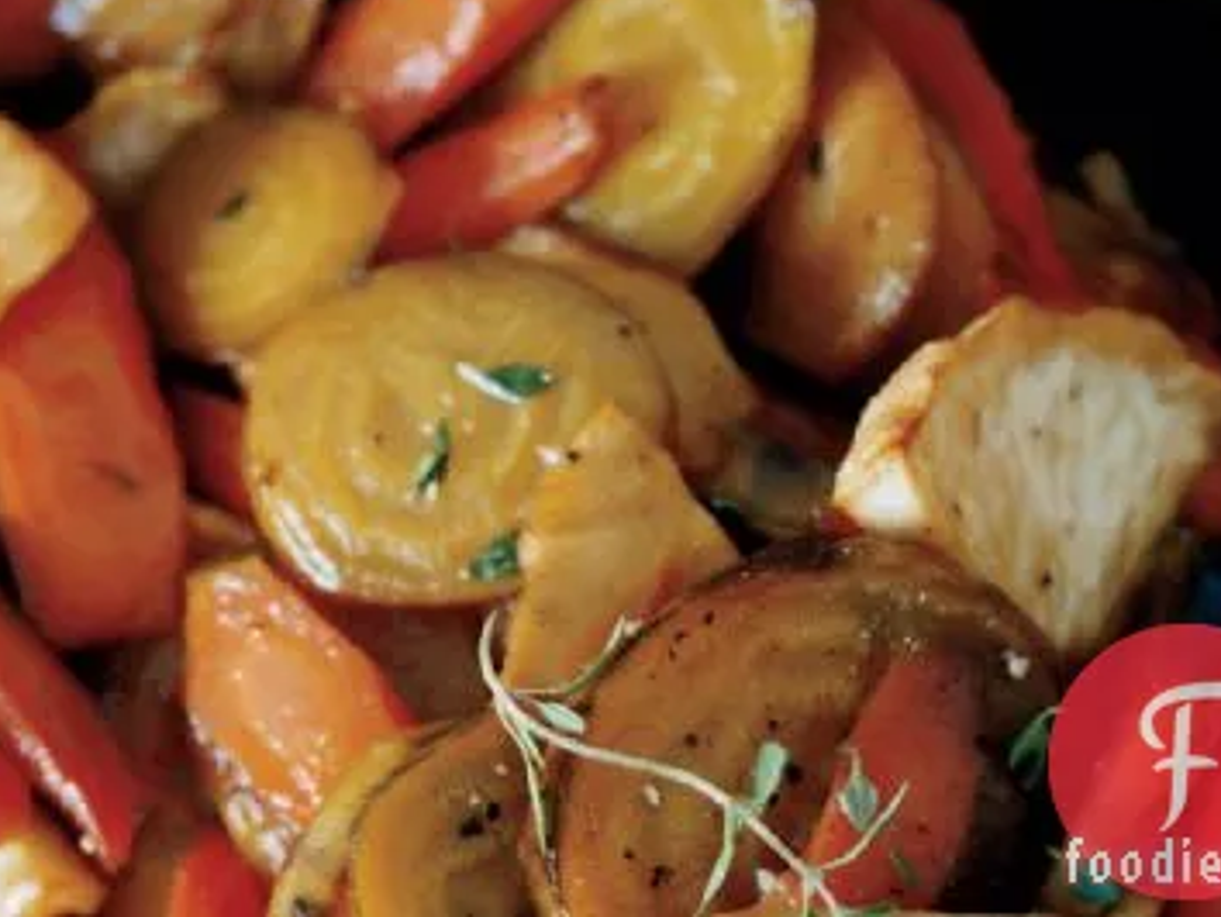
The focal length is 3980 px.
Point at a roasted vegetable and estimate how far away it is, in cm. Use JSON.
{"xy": [432, 422], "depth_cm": 43.7}
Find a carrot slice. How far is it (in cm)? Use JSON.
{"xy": [81, 453], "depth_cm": 43.8}
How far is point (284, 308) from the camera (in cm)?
45.2
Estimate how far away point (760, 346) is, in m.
0.46
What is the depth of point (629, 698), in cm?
39.7
